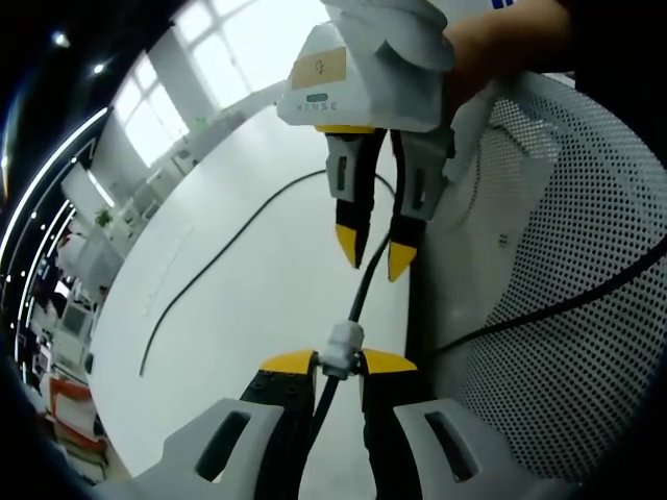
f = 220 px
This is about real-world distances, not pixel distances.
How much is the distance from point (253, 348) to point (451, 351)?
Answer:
9.3 inches
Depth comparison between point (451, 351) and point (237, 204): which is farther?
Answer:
Point (237, 204)
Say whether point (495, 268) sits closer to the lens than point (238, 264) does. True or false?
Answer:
True
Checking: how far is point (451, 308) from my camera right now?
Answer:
8.4 inches
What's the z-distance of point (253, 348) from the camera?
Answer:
10.1 inches
